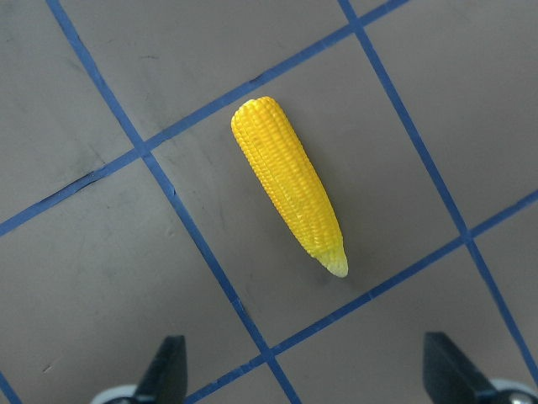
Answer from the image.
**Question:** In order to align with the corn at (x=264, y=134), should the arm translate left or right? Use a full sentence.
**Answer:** With respect to the fingers, the corn at (x=264, y=134) is located on the left.

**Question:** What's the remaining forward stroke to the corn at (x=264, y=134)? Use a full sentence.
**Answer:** Along where the gripper points, the separation between its tips and the corn at (x=264, y=134) is 18.6 centimetres.

